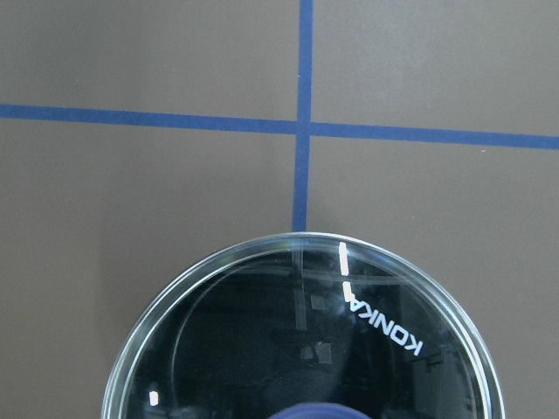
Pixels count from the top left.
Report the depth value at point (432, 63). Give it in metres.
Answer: 0.305 m.
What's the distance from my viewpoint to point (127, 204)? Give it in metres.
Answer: 0.286 m.
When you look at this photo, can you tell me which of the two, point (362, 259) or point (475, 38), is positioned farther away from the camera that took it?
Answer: Point (475, 38).
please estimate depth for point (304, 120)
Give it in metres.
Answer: 0.297 m.
